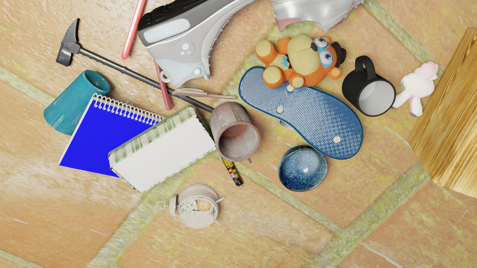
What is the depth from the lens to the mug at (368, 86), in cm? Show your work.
Edges: (355, 60), (392, 104)
Physical size across the view ≈ 11.8 cm
Apparent size = √((392 − 355)² + (104 − 60)²) = 57 px
Focal length ≈ 340 px
Distance = focal length × physical size ÷ apparent size = 340 × 11.8 ÷ 57 = 70.4 cm
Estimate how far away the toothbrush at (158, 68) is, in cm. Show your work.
Edges: (146, 13), (169, 110)
Physical size across the view ≈ 19.6 cm
Apparent size = √((169 − 146)² + (110 − 13)²) = 100 px
Distance = focal length × physical size ÷ apparent size = 340 × 19.6 ÷ 100 = 66.6 cm
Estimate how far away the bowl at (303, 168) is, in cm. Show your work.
Edges: (278, 168), (328, 168)
Physical size across the view ≈ 11.5 cm
Apparent size = 328 − 278 = 50 px
Distance = focal length × physical size ÷ apparent size = 340 × 11.5 ÷ 50 = 78.2 cm
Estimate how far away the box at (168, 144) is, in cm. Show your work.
Edges: (119, 176), (205, 124)
Physical size across the view ≈ 21.1 cm
Apparent size = √((205 − 119)² + (176 − 124)²) = 100 px
Distance = focal length × physical size ÷ apparent size = 340 × 21.1 ÷ 100 = 71.7 cm
